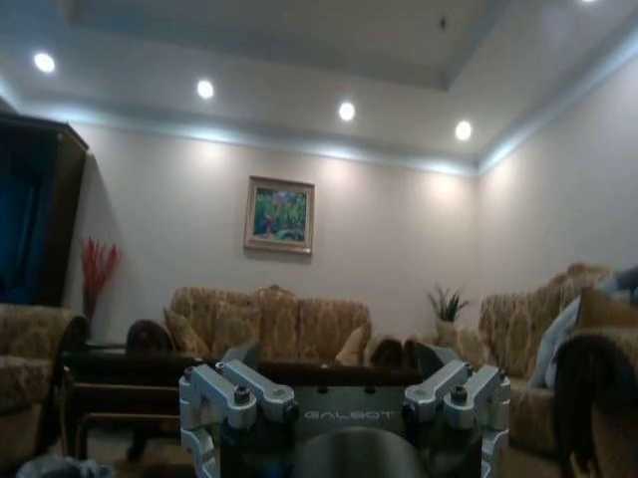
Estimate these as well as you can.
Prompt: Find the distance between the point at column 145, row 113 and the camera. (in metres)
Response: 3.73 meters

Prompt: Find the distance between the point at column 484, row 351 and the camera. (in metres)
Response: 2.39 meters

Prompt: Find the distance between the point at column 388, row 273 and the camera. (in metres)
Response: 3.90 meters

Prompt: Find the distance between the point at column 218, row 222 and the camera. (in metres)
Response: 3.68 meters

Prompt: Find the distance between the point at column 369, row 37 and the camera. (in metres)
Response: 2.93 meters

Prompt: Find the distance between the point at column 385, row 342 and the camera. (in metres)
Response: 2.78 meters

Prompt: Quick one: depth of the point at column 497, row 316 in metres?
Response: 2.57 meters

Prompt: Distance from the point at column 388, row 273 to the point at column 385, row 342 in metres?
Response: 1.21 meters

